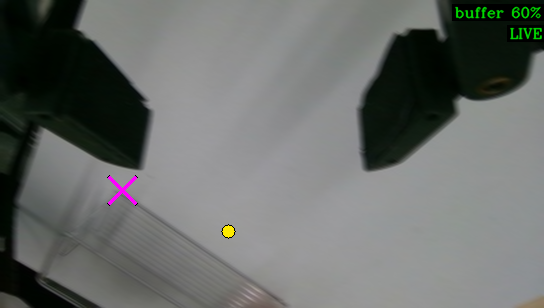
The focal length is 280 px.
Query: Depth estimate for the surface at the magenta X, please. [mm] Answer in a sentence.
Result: The surface at the magenta X sits 314mm from the camera.
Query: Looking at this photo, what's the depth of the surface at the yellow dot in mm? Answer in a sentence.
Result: The photo places the surface at the yellow dot at a depth of 313mm.
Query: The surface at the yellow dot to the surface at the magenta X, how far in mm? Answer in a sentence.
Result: The straight-line distance between the surface at the yellow dot and the surface at the magenta X is 128mm.
